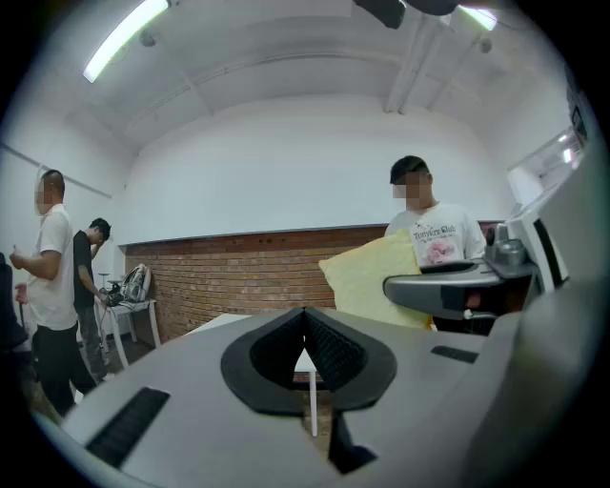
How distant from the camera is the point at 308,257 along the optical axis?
3.710 feet

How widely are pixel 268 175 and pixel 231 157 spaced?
464 mm

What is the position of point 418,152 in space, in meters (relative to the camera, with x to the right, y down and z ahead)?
(1.032, -0.814, 0.963)

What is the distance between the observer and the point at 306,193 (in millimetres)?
1040

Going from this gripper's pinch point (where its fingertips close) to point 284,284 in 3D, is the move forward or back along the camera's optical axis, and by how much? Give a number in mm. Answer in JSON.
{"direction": "forward", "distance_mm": 1000}

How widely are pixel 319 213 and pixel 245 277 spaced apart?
80.2cm

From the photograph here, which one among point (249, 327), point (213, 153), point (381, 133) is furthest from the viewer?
point (213, 153)

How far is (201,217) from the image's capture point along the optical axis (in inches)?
42.92

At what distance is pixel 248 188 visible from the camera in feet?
3.558

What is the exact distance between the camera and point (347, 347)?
0.062 meters

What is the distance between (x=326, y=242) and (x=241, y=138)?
1.279m

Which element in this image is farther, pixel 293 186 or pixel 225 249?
pixel 225 249

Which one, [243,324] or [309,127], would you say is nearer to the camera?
[243,324]

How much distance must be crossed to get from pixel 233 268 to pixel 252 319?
48.43 inches

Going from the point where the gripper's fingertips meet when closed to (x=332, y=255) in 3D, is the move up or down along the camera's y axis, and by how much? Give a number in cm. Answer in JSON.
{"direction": "down", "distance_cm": 5.6}

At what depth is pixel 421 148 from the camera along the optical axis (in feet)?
3.149

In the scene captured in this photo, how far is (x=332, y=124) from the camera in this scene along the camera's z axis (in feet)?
3.465

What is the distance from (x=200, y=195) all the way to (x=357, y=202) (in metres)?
1.356

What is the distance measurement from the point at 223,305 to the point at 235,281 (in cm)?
25.8

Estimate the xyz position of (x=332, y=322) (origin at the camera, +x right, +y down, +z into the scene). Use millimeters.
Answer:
(17, 50, 81)

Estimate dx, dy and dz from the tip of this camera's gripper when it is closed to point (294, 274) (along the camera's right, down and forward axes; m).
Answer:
(-0.088, 0.199, 1.008)

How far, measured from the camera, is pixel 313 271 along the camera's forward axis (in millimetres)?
1111

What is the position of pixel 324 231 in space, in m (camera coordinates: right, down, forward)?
(0.165, -0.090, 1.154)

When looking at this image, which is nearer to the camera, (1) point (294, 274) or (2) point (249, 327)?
(2) point (249, 327)

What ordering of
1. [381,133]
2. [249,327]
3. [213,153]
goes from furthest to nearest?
1. [213,153]
2. [381,133]
3. [249,327]

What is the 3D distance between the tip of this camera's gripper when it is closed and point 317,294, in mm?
1037

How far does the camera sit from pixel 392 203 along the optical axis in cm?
98.7
